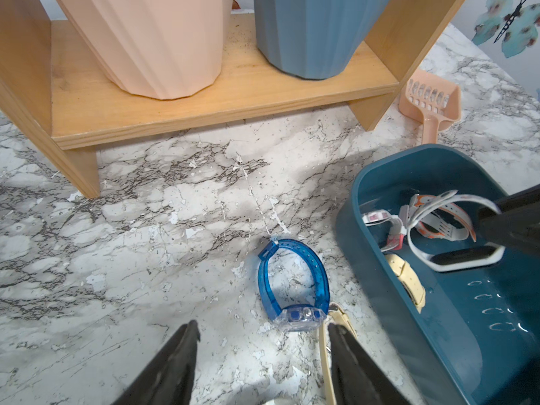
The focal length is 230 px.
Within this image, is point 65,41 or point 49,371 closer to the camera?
point 49,371

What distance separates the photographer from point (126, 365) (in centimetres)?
17.2

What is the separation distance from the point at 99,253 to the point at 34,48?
164 mm

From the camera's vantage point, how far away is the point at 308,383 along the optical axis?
0.620 feet

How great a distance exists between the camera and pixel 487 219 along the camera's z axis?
0.574 feet

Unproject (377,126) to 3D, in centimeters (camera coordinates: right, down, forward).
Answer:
(15.8, -10.6, 34.5)

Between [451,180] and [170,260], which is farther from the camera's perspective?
[451,180]

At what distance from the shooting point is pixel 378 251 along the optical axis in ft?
0.584

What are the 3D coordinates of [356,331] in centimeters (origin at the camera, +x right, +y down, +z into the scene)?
(8.1, 11.3, 21.4)

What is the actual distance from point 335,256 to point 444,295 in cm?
11.6

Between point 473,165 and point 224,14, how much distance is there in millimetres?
257

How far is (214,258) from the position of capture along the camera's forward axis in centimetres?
22.0

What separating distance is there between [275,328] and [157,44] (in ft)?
0.739

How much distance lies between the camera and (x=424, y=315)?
0.228 meters

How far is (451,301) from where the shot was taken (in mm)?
238

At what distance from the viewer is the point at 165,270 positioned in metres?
0.208

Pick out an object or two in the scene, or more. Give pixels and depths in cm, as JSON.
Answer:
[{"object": "blue watch", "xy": [292, 280], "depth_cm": 22.4}]

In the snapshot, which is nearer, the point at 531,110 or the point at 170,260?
the point at 170,260
